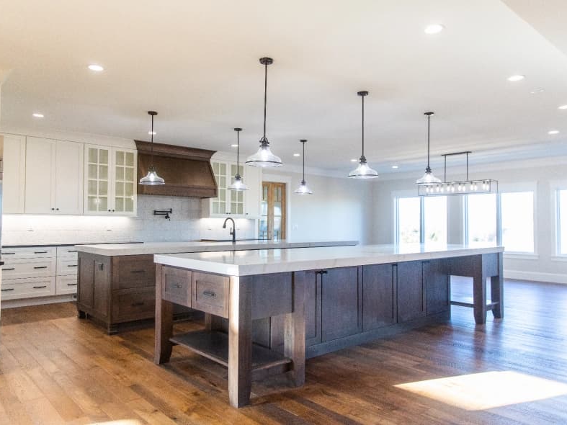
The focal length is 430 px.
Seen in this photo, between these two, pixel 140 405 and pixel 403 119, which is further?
pixel 403 119

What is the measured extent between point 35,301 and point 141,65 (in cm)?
428

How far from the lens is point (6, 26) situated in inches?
116

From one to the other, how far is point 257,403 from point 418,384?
1167 mm

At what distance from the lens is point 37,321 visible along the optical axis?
5011mm

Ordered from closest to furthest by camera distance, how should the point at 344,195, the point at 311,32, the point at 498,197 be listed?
the point at 311,32 → the point at 498,197 → the point at 344,195

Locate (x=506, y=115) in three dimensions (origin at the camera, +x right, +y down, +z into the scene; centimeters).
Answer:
(276, -120, 528)

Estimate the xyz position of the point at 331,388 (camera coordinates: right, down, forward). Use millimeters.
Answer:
(335, 1224, 2967)

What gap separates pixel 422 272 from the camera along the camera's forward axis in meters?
4.72

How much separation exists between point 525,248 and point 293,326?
25.7ft

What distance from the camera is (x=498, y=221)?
30.6 ft

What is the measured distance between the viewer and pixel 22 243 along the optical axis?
630cm

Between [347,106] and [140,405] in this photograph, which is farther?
[347,106]

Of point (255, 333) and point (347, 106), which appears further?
point (347, 106)

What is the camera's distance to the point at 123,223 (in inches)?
285

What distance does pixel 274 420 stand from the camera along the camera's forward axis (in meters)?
2.47

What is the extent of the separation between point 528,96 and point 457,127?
145 cm

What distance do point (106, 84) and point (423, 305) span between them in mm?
4027

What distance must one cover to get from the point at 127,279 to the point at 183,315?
0.86 metres

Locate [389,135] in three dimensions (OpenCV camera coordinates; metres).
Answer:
(1.60, -1.16, 6.47)

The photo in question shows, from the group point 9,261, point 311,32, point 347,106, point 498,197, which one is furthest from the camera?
point 498,197

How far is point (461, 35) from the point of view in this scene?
303cm

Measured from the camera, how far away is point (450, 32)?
2.98 m
